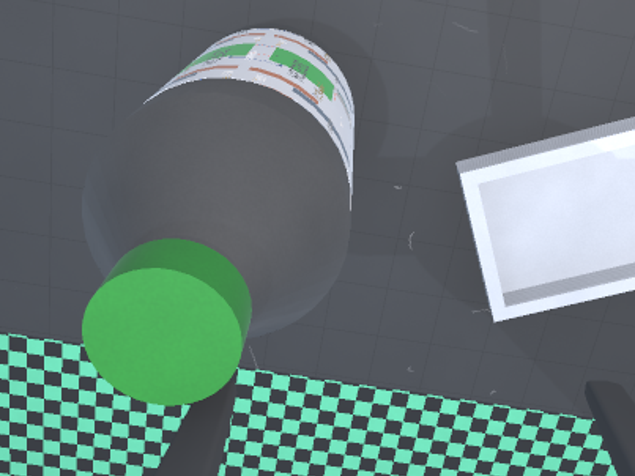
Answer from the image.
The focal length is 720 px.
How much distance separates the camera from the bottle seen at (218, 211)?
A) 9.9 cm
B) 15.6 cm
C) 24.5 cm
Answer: B
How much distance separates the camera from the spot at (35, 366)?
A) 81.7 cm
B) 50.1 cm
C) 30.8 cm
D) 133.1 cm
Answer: D
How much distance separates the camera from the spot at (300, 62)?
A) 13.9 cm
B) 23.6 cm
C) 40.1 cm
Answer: B
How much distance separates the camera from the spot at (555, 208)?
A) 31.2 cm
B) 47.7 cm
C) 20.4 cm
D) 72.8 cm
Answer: A
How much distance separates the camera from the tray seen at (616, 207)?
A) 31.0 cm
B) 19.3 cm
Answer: A
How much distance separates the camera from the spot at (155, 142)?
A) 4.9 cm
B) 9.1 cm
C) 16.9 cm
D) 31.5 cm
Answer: C
